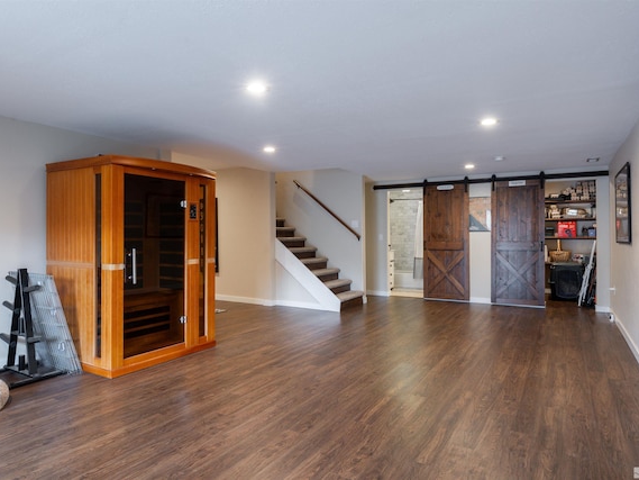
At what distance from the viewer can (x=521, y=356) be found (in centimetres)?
413

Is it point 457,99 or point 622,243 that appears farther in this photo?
point 622,243

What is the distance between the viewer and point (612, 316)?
583 centimetres

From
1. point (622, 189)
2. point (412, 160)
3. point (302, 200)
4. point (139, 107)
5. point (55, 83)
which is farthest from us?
point (302, 200)

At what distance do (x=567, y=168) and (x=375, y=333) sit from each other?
427 cm

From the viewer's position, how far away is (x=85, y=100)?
3315 millimetres

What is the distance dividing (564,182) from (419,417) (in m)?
7.32

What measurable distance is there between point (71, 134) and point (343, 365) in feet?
11.9

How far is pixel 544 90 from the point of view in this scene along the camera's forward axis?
3082 mm

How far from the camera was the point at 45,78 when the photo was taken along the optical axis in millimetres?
2833

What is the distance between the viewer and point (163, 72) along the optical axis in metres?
2.73

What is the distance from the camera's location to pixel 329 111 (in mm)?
3635

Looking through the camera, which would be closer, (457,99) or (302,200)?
(457,99)

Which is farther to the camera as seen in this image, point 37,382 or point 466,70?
point 37,382

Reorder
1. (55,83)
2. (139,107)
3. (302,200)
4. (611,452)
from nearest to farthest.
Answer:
(611,452) → (55,83) → (139,107) → (302,200)

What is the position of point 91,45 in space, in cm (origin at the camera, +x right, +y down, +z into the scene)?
(-128, -109, 233)

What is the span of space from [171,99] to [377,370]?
289 cm

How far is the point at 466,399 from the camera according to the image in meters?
3.07

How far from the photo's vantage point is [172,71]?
2716mm

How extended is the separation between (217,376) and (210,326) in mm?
981

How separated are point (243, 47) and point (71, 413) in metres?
2.67

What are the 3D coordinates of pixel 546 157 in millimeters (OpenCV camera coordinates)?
(3159, -1142, 5773)

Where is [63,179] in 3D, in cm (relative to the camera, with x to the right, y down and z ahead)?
(-240, -57, 389)
